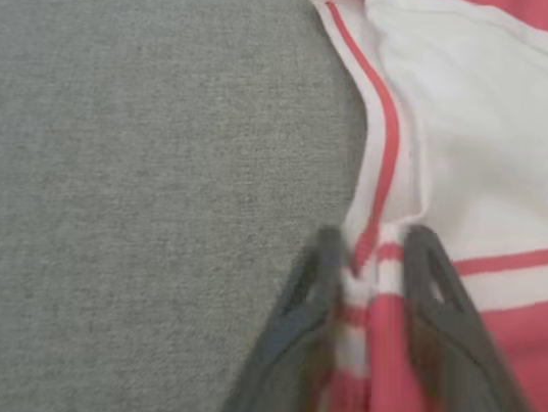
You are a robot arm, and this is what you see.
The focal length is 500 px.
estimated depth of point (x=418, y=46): 14.9 cm.
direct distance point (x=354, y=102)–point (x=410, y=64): 2.3 cm.
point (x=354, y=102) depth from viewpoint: 15.9 cm.
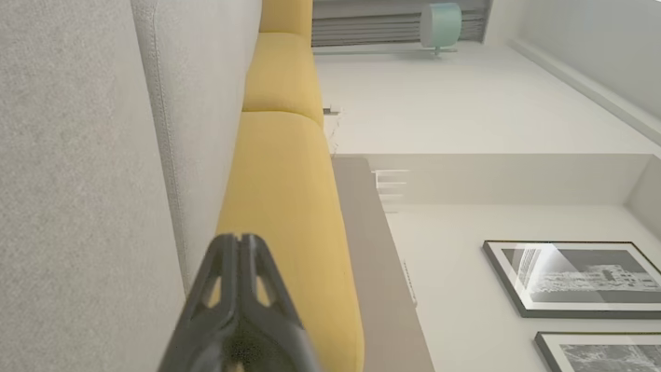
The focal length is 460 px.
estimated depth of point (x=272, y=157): 136.9 cm.
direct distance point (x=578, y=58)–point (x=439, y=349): 219.9 cm.
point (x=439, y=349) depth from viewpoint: 156.1 cm.
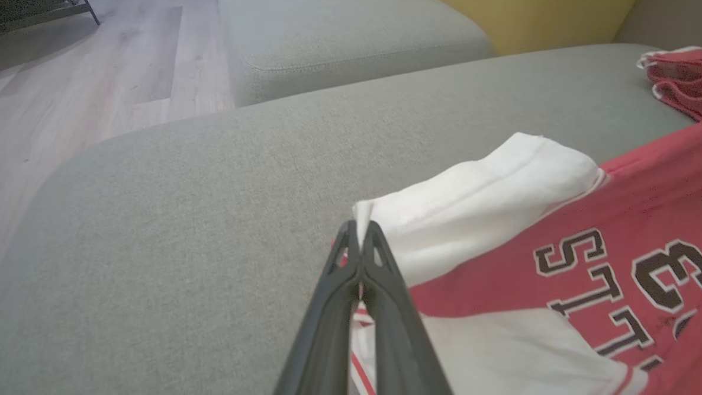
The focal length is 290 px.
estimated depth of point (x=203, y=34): 139.5 cm.
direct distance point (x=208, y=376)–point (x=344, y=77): 50.8 cm.
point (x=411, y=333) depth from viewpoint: 6.2 cm.
